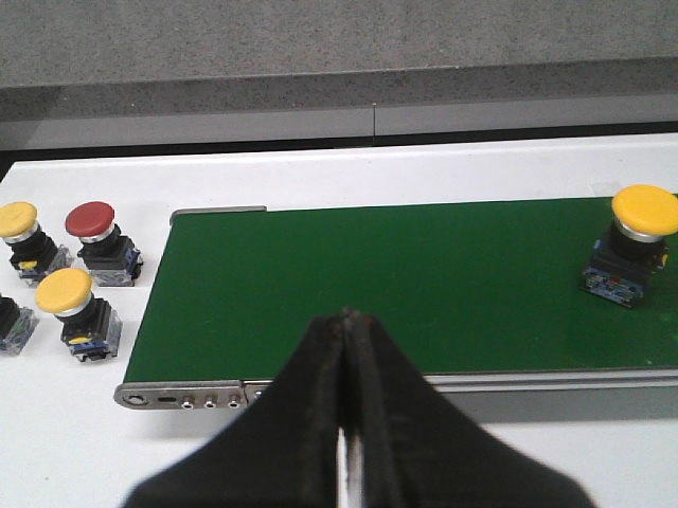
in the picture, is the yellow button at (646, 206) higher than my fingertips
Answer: Yes.
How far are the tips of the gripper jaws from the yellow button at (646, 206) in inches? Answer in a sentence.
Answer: The straight-line distance between the gripper tips and the yellow button at (646, 206) is 11.2 inches.
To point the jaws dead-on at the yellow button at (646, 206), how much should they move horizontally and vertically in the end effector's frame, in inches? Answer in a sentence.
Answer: To line the gripper up with the yellow button at (646, 206) in its own frame, it should move 7.5 inches to the right and 1.1 inches down.
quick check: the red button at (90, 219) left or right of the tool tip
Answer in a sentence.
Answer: Aligning the TCP with the red button at (90, 219) requires a shift to the left.
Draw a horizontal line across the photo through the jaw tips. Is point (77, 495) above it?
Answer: No.
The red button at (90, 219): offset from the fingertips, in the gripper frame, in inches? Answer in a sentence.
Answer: In the end effector's own frame, reaching the red button at (90, 219) takes a move of 7.6 inches to the left, 2.5 inches down and 11.8 inches forward.
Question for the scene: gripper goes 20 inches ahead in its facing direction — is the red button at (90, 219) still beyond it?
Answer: No.
